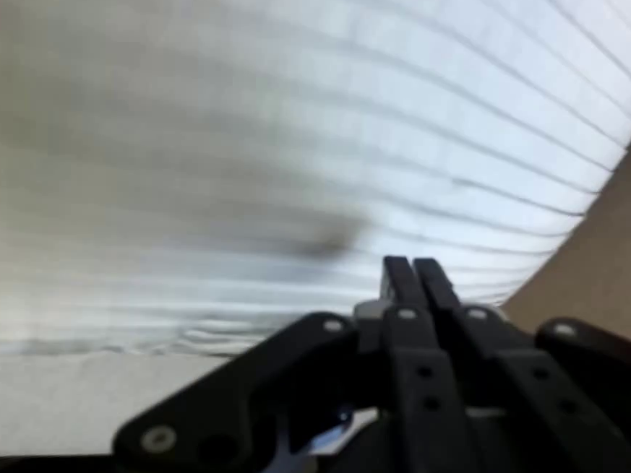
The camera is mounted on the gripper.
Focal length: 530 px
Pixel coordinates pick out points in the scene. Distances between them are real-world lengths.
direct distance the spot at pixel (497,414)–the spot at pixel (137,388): 41.4 centimeters
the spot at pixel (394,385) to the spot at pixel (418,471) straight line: 2.4 centimeters
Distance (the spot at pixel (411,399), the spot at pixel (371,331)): 3.7 centimeters
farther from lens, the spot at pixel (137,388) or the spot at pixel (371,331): the spot at pixel (137,388)
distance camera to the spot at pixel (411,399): 9.1 centimeters
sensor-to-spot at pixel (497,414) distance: 9.9 centimeters
